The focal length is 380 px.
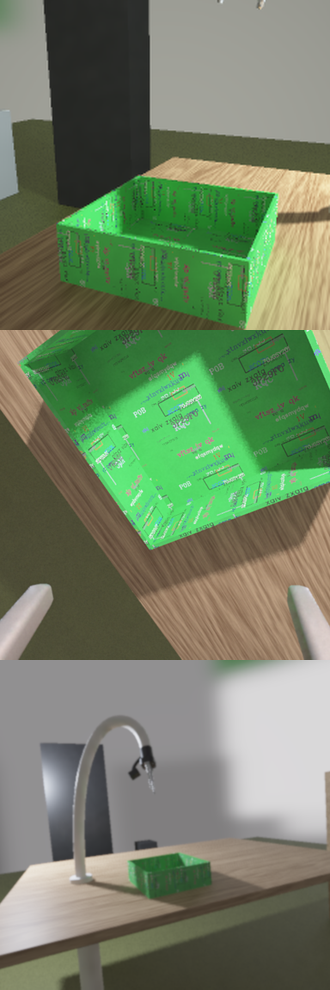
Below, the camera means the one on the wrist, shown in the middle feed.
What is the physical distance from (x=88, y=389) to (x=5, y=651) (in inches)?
15.68

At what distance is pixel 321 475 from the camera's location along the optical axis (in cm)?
34.4

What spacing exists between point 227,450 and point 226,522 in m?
0.100

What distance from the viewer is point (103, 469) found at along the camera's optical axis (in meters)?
0.410

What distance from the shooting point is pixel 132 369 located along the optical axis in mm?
420

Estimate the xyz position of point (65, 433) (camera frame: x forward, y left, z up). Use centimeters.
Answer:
(48.8, 12.3, 7.6)

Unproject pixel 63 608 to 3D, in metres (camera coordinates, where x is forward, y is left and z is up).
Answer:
(1.775, 0.452, -0.508)

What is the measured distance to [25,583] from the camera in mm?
1764

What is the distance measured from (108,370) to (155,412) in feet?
0.223

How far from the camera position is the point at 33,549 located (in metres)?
1.645

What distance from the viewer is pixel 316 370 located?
36.4cm

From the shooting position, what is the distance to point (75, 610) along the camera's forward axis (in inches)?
69.32

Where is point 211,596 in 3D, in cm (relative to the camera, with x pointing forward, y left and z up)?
(54.9, -6.7, -14.6)

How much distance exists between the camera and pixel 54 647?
1.943 meters

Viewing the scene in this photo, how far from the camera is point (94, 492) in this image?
0.519 meters
